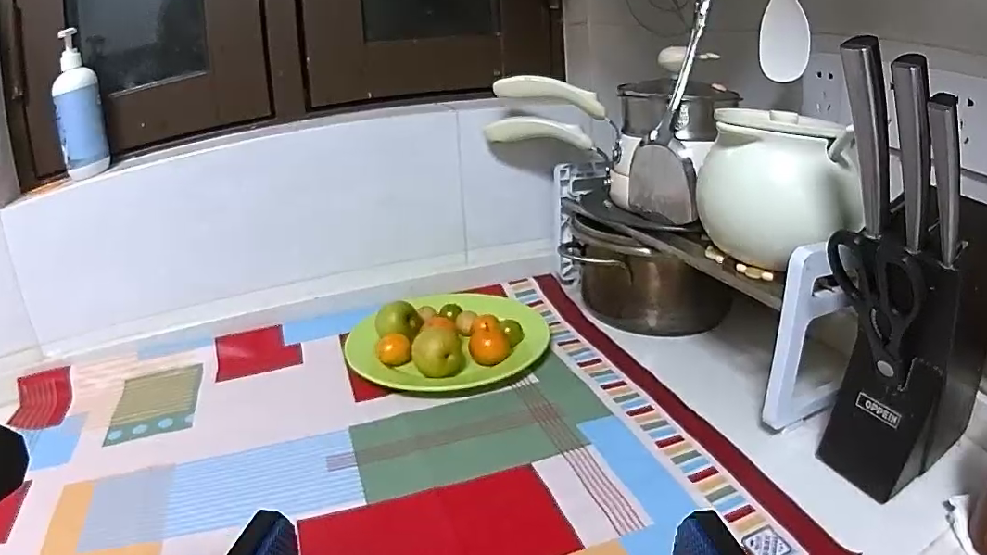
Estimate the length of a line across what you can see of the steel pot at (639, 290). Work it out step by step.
True size ≈ 18.7 cm
Edges: (573, 260), (718, 323)
Size in the image = √((718 - 573)² + (323 - 260)²) = 158 px
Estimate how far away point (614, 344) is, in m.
0.619
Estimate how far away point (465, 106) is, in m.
0.673
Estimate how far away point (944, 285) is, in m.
0.278
